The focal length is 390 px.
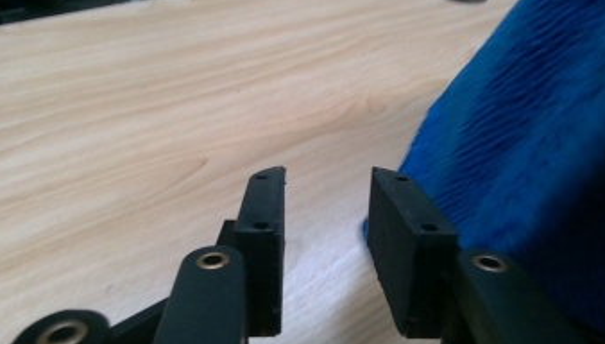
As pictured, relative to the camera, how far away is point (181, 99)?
8.80 inches

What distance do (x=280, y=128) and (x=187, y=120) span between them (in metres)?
0.051

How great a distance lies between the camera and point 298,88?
0.239 metres

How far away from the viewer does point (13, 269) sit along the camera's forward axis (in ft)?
0.489

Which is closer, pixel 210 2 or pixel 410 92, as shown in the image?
pixel 410 92

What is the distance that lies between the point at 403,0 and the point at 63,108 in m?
0.268

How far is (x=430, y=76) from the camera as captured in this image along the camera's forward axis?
26.0 cm

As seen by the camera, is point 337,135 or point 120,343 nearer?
point 120,343

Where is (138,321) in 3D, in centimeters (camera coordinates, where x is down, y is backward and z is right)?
(2.4, -6.2, -2.7)

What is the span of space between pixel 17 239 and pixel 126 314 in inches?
2.41

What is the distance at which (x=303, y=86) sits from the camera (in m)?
0.241

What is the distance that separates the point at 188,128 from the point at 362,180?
96mm

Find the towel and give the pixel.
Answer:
(555, 133)

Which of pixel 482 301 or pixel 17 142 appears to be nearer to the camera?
pixel 482 301

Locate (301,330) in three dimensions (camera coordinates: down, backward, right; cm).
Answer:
(5.9, -14.4, 0.0)

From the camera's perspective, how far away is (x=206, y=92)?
0.755ft

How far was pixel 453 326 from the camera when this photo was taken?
0.072 meters

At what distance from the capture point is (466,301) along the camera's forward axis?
6.6 centimetres
